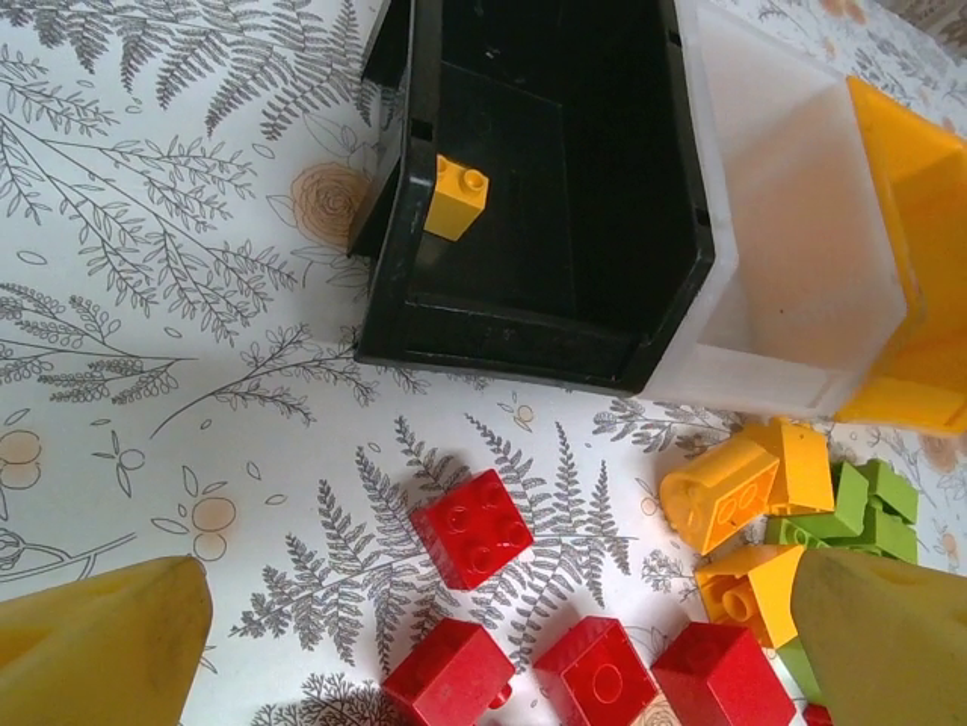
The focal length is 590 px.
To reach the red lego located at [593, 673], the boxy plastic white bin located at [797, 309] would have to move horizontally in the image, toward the left.
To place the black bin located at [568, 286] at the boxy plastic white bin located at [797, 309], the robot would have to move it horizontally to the right in the image.
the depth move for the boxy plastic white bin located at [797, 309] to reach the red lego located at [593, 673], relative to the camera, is closer
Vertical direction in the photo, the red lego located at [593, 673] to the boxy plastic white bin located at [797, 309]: up.
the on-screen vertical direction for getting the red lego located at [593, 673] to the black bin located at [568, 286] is up
